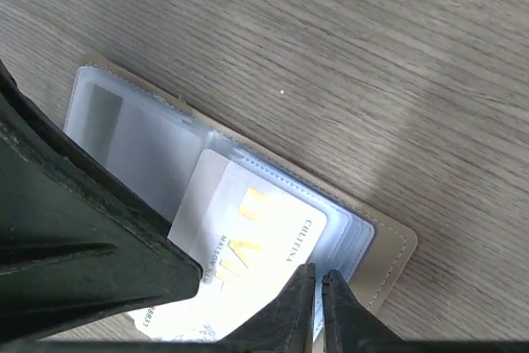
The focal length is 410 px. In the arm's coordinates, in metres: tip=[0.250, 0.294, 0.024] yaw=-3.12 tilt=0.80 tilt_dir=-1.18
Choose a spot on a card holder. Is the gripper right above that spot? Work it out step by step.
Card holder: at (391, 250)
Spot straight below the gripper: (317, 277)
Offset right in the picture ≈ 0.025 m
Offset up in the picture ≈ 0.010 m
Picture right, in the arm's axes = (cos(yaw), sin(yaw)) = (cos(-3.12), sin(-3.12)) = (-1.000, -0.022)
Picture up, in the arm's axes = (-sin(yaw), cos(yaw)) = (0.022, -1.000)
Move = offset right × picture right + offset up × picture up = 0.025 × (-1.000, -0.022) + 0.010 × (0.022, -1.000) = (-0.025, -0.011) m
Goal = tip + move = (0.250, 0.294) + (-0.025, -0.011) = (0.225, 0.283) m
Distance to move = √((-0.025)² + (-0.011)²) = 0.027 m
Lined up (within 0.02 m)? 0.027 ≥ 0.02, so no
